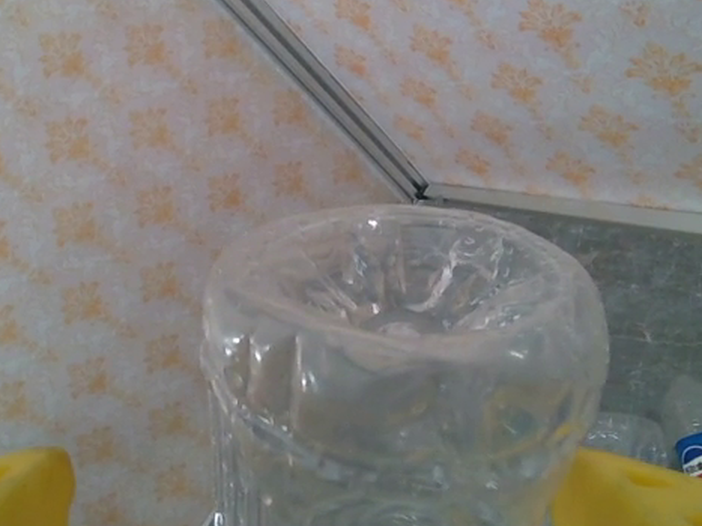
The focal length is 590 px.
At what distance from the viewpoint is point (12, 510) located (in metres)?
0.074

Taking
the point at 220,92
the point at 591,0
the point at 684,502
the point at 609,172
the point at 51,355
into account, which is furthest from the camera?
the point at 220,92

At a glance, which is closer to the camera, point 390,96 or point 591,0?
point 591,0

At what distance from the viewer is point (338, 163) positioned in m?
0.834

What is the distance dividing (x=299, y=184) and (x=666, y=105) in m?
0.456

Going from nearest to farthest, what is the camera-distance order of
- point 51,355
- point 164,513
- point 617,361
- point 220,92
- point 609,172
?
point 617,361 < point 609,172 < point 51,355 < point 220,92 < point 164,513

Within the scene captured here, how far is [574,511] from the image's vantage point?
0.293 ft

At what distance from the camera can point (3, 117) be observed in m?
0.592

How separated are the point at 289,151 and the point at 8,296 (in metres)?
0.387

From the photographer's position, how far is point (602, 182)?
63.0 centimetres

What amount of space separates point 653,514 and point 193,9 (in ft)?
2.384

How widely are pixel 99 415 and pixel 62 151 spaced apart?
325mm

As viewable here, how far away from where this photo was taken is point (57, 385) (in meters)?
0.674

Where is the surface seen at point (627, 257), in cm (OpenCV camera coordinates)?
(26.4, -0.5, 57.8)

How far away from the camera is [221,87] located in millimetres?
717

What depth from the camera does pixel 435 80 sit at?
2.129 ft

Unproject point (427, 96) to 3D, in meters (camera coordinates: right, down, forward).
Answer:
(0.088, -0.193, 0.685)

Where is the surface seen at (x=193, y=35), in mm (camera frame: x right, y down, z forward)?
(-189, -272, 686)

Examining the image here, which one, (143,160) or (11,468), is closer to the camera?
(11,468)

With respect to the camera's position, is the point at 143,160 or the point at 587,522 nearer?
the point at 587,522

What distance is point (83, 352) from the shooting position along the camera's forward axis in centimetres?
68.4

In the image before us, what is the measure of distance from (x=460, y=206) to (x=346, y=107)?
0.671ft

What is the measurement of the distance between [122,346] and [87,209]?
175 mm
